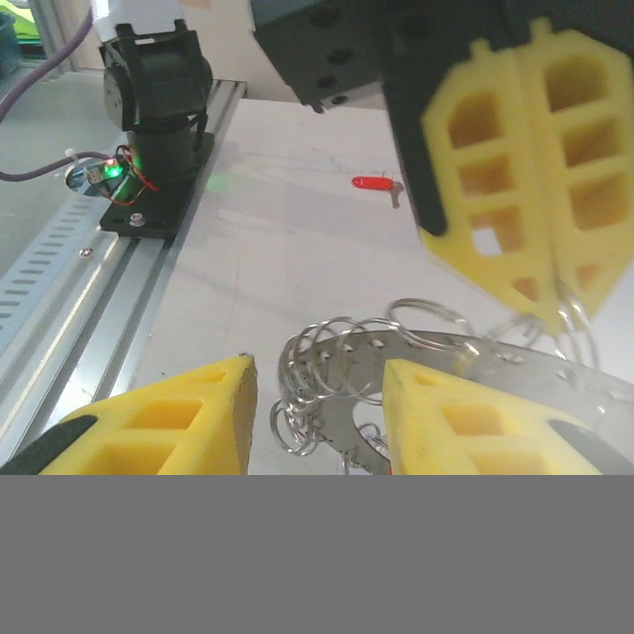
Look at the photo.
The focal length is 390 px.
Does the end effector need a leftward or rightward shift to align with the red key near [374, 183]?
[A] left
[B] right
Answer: B
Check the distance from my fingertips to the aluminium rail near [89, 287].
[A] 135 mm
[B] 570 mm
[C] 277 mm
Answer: C
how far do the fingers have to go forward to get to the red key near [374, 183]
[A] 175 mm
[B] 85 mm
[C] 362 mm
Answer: C
